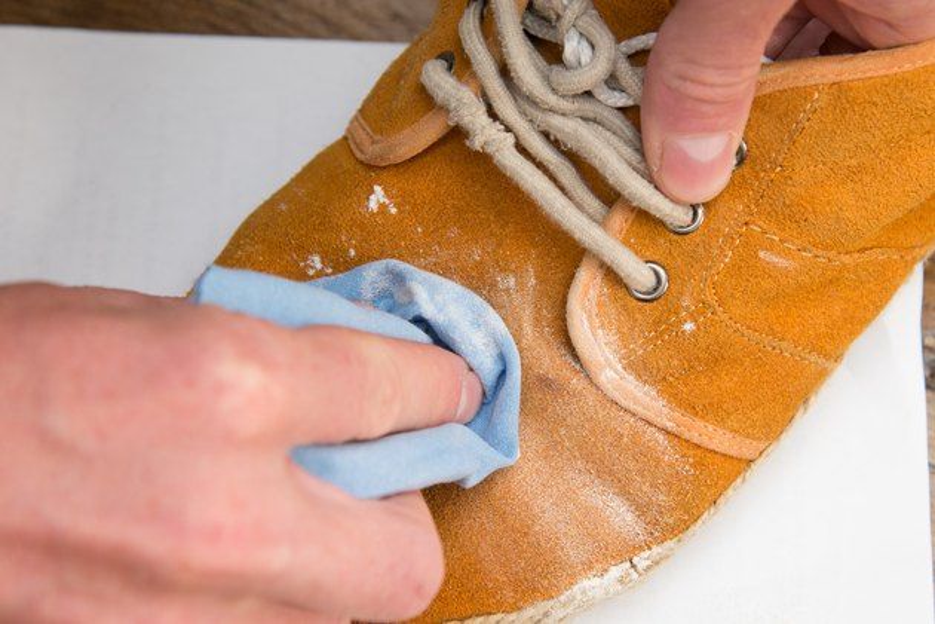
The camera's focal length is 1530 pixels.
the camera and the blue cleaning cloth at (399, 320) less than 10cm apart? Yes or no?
no

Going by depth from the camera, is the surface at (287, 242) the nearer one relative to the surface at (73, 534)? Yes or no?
no

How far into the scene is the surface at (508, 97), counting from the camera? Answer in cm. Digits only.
36.0

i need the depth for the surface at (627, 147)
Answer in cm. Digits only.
35.8

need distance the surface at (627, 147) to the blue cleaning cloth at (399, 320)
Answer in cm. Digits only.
7.0

